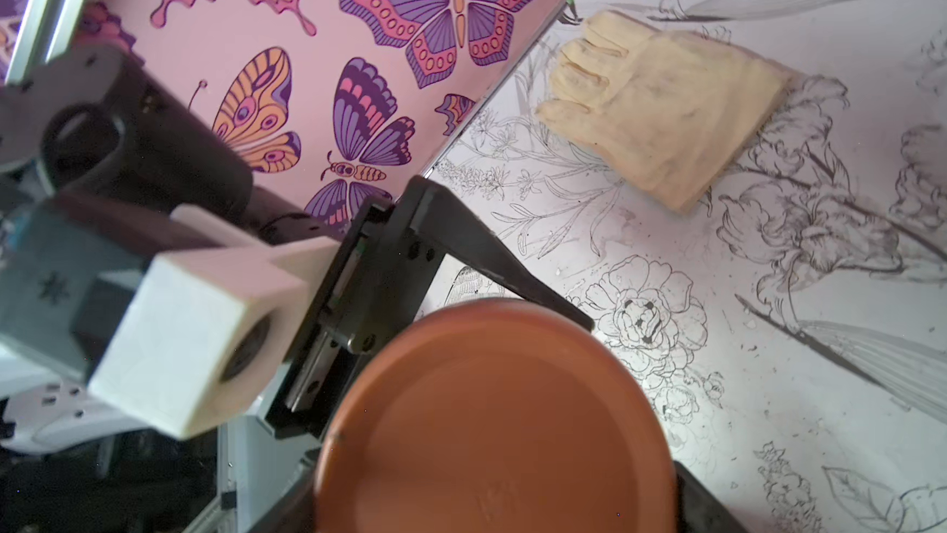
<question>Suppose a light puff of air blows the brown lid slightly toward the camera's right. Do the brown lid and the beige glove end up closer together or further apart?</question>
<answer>Closer together</answer>
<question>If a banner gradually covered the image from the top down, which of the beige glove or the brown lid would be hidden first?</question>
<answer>The beige glove</answer>
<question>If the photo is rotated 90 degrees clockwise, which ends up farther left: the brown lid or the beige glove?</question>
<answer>The brown lid</answer>
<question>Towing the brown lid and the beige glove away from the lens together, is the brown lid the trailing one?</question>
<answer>Yes</answer>
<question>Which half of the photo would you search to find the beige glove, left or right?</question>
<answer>Right</answer>
